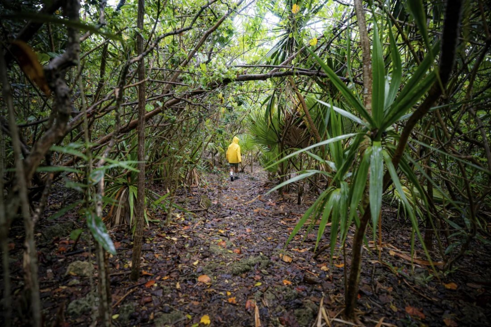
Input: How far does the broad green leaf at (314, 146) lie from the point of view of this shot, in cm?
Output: Measured from the camera, the broad green leaf at (314, 146) is 130.3 centimeters away.
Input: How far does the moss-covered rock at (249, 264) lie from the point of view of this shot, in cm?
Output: Measured from the camera, the moss-covered rock at (249, 264) is 225.8 centimeters away.
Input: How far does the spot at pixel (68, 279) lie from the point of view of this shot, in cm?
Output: Measured from the camera, the spot at pixel (68, 279) is 182.0 centimeters away.
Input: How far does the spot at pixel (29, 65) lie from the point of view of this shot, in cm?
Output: Measured from the camera, the spot at pixel (29, 65) is 101.6 centimeters away.
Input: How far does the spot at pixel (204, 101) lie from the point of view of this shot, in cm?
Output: Measured from the camera, the spot at pixel (204, 101) is 323.4 centimeters away.
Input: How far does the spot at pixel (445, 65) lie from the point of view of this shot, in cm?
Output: Measured from the camera, the spot at pixel (445, 65) is 103.4 centimeters away.
